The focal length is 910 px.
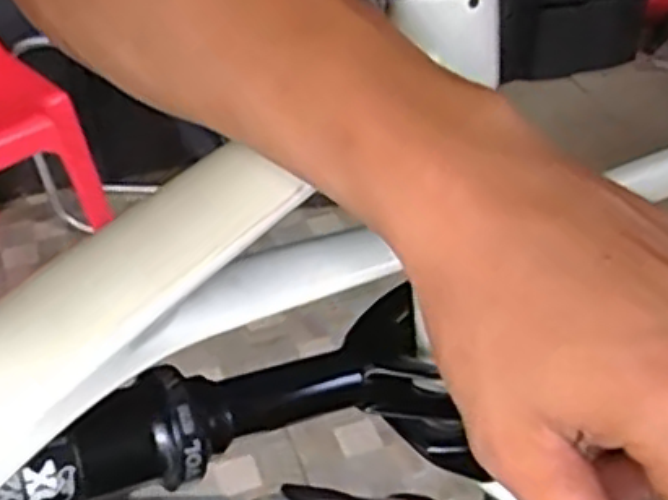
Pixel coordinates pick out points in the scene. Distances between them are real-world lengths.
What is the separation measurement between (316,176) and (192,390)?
12.0 centimetres

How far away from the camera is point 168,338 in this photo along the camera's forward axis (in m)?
0.32

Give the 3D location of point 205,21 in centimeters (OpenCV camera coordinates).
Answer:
(-4.0, -7.1, 29.3)

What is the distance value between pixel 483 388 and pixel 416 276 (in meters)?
0.04

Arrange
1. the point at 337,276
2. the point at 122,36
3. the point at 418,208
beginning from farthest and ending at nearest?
the point at 337,276, the point at 122,36, the point at 418,208

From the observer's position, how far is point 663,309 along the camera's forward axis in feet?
0.74

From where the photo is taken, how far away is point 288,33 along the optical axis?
0.916ft

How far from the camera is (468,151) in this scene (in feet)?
0.82

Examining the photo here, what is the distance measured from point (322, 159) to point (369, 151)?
0.02 metres

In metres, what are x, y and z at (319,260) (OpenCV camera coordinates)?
(-0.005, 0.004, 0.347)

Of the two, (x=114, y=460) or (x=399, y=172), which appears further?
(x=114, y=460)

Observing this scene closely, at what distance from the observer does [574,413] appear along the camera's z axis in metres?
0.23

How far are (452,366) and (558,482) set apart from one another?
0.04 metres

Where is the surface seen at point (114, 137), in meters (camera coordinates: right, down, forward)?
(-0.377, -0.193, 1.603)

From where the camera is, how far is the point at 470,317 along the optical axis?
0.24 metres

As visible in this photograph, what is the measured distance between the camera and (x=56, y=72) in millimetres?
1636

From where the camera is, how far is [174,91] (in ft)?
1.00

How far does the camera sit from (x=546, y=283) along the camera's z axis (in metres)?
0.23

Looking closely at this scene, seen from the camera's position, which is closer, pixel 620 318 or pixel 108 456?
pixel 620 318

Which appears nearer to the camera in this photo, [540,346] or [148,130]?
[540,346]

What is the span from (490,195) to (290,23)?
85 millimetres

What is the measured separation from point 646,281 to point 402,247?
68 millimetres

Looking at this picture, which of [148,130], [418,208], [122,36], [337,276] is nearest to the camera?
[418,208]
